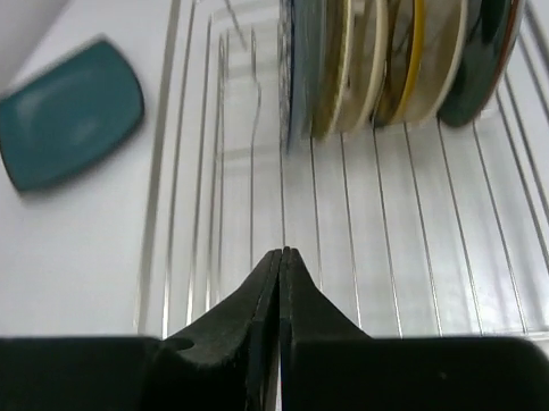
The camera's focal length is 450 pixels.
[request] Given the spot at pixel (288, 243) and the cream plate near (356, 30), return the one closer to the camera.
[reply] The cream plate near (356, 30), by the look of it.
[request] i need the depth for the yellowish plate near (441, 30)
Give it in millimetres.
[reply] That's 314 mm.
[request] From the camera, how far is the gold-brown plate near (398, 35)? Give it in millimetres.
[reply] 329 mm from the camera.
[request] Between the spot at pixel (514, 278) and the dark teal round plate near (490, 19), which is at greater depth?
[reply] The spot at pixel (514, 278).
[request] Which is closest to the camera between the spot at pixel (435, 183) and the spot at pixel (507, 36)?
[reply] The spot at pixel (507, 36) sits closer.
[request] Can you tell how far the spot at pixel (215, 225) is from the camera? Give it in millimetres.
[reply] Its depth is about 449 mm.
